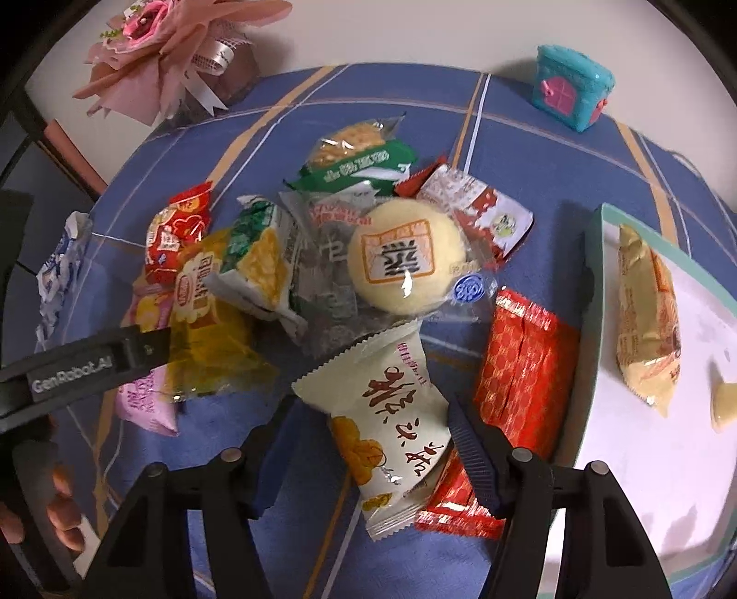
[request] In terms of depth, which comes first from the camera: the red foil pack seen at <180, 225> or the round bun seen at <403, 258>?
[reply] The round bun.
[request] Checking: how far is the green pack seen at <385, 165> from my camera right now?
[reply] 5.5 in.
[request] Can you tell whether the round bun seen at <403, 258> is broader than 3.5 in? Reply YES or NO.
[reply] NO.
